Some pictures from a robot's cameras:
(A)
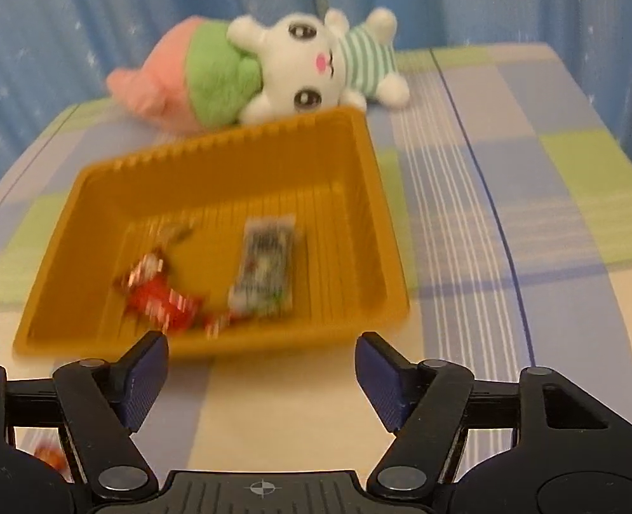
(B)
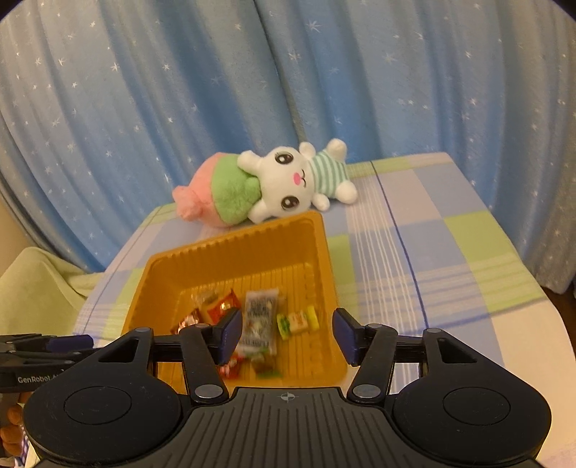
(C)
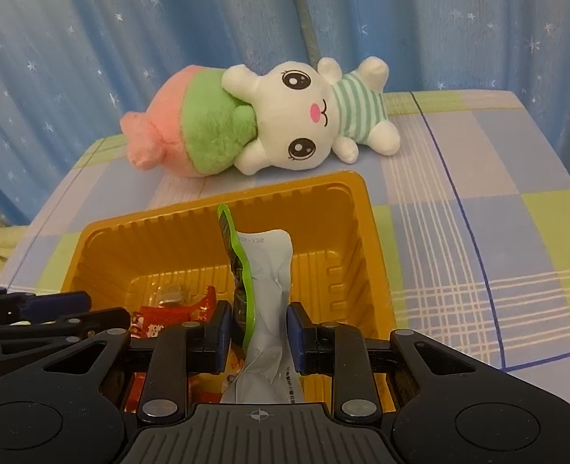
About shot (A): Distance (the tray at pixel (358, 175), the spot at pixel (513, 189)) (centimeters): 15
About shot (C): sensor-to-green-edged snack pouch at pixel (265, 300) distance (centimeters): 13
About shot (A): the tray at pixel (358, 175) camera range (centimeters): 35
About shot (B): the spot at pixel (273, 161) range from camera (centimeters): 42
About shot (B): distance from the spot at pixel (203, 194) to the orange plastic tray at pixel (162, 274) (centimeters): 15
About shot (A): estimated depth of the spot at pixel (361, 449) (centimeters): 27
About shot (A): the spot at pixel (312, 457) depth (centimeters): 27
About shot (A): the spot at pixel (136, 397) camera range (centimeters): 10
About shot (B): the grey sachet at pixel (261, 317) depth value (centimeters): 30
